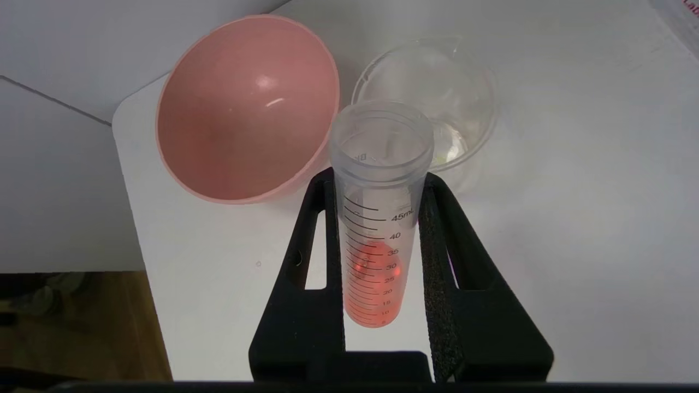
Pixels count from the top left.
The distance from the camera to the tube at pixel (377, 228) comes out to 117 mm.
The depth of pixel (662, 40) is 271 mm.
In this image, pixel (112, 279) is behind pixel (587, 357) by roughly 1088 mm.
The camera sees pixel (199, 22) at a depth of 347 mm.
The distance from the camera to pixel (661, 154) is 256 mm.
The depth at pixel (218, 332) is 315 mm.
